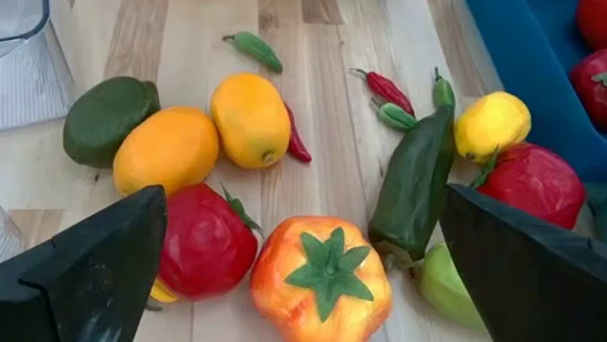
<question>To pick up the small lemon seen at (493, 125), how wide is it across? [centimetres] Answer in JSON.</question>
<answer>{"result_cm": 4.0}</answer>
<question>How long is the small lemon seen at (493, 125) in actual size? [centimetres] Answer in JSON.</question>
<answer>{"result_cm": 5.9}</answer>
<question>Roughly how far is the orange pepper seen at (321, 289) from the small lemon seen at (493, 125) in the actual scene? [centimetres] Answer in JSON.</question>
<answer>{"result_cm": 18.2}</answer>
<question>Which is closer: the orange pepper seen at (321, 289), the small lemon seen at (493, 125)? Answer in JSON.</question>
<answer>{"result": "orange pepper"}</answer>
